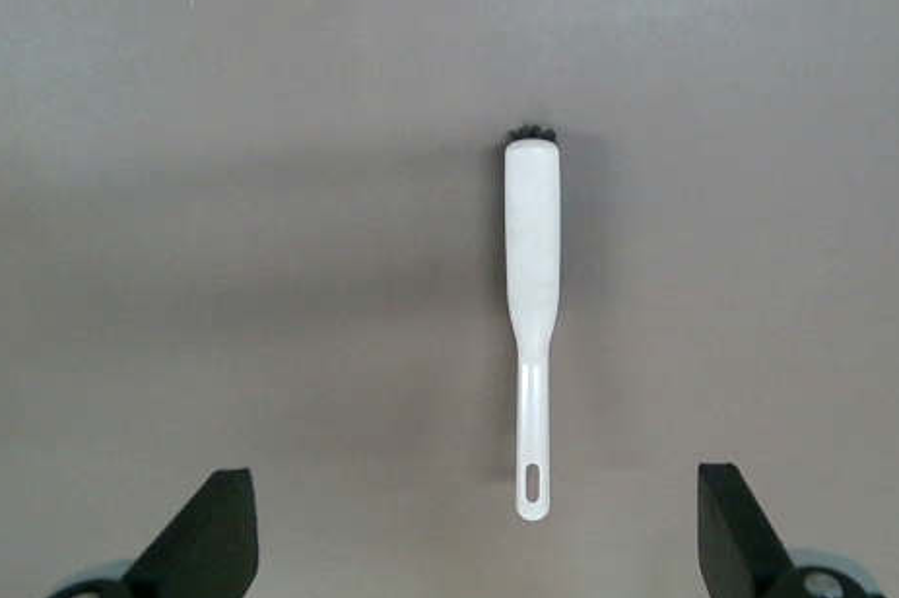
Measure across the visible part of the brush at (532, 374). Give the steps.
Real size ~ 27.7 cm
Endpoints: (532, 138), (532, 521)
Apparent size = 521 - 138 = 383 px
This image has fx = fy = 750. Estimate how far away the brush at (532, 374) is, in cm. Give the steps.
Distance from the camera = focal length * real size / apparent size = 750 * 27.7 / 383 = 54.2 cm
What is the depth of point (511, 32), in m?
0.553
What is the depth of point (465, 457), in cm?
62.9
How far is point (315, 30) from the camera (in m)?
0.555
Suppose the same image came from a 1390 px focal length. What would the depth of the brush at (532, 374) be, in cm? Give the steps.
Distance from the camera = focal length * real size / apparent size = 1390 * 27.7 / 383 = 100.5 cm
